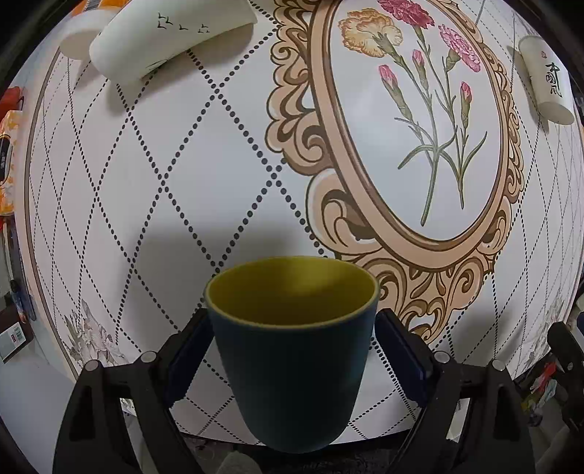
Please estimate how far the spot at (435, 281) lies from the spot at (227, 100). I need it in inches. About 6.7 in.
Please estimate how far the spot at (366, 141) lies from the spot at (358, 75). I need it in inches. About 1.7 in.
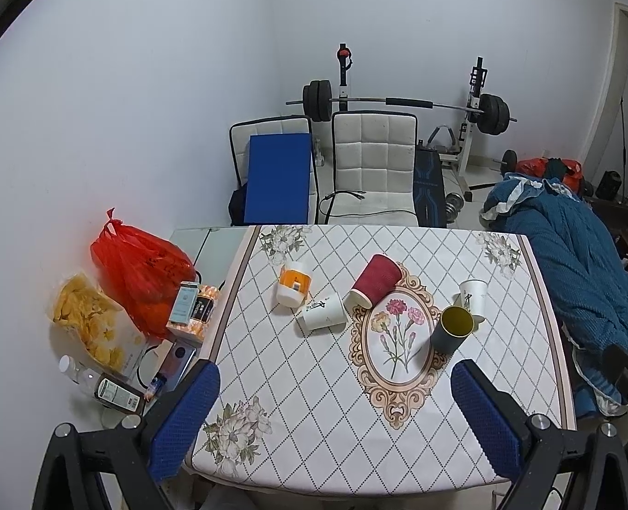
Please estimate how far the spot at (369, 148) lies from the spot at (477, 93). I need it in inches. About 46.7 in.
Please estimate how far the spot at (549, 209) lies from the spot at (324, 214). I need it in inches. About 54.2 in.
